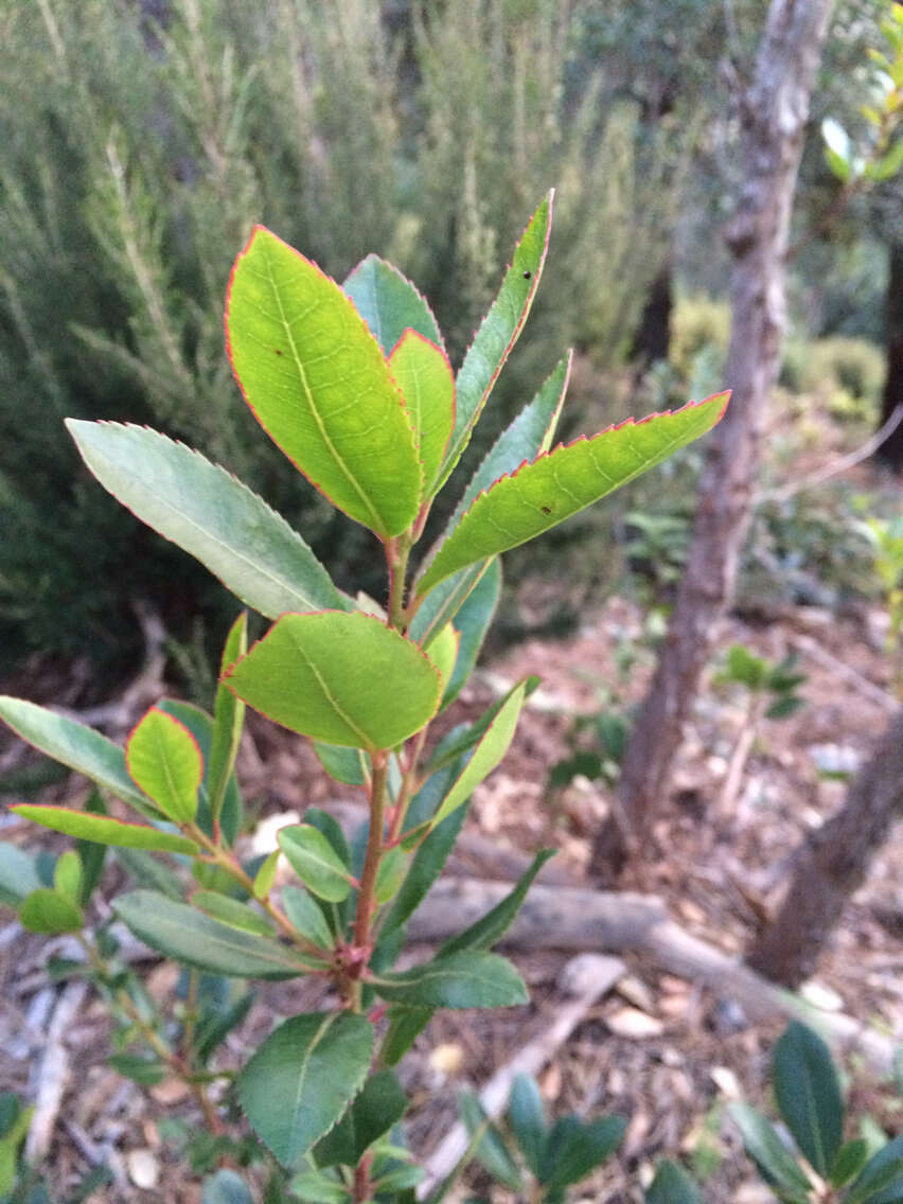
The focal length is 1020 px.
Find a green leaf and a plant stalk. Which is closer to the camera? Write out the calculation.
Green leaf: at (566, 485), depth ≈ 20.4 cm
Plant stalk: at (371, 851), depth ≈ 27.6 cm
Compare the depths: 20.4 < 27.6
Answer: green leaf
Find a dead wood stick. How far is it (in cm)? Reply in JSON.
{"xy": [52, 1073], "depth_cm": 56.1}
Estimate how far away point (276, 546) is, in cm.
24.1
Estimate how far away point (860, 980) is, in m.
0.671
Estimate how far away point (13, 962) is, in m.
0.657
